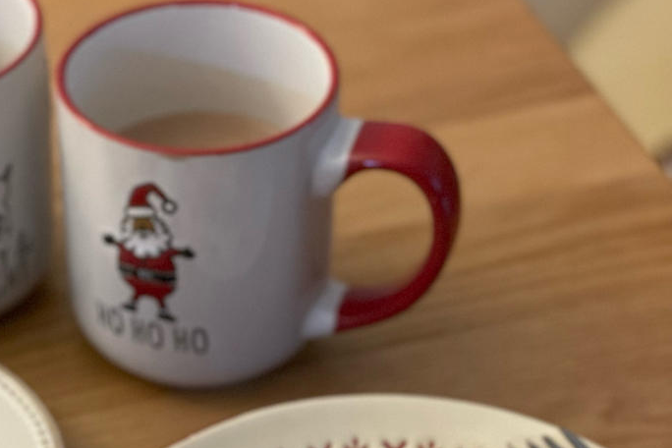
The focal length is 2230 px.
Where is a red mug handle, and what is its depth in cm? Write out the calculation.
Pixel: (437, 196)
Opposite edges: (386, 318), (412, 126)
Size in pixels = sqrt((412 - 386)^2 + (318 - 126)^2) = 194 px
Actual size ≈ 6.0 cm
Distance = focal length * actual size / size in pixels = 2230 * 6.0 / 194 = 69.0 cm
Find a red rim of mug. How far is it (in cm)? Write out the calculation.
Pixel: (198, 151)
Opposite edges: (54, 81), (337, 73)
Size in pixels = sqrt((337 - 54)^2 + (81 - 73)^2) = 283 px
Actual size ≈ 8.8 cm
Distance = focal length * actual size / size in pixels = 2230 * 8.8 / 283 = 69.3 cm
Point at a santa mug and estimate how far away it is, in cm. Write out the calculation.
Pixel: (221, 190)
Opposite edges: (150, 6), (283, 360)
Size in pixels = sqrt((283 - 150)^2 + (360 - 6)^2) = 378 px
Actual size ≈ 12.0 cm
Distance = focal length * actual size / size in pixels = 2230 * 12.0 / 378 = 70.8 cm
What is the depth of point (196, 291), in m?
0.699
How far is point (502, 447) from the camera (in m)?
0.681
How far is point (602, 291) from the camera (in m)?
0.765
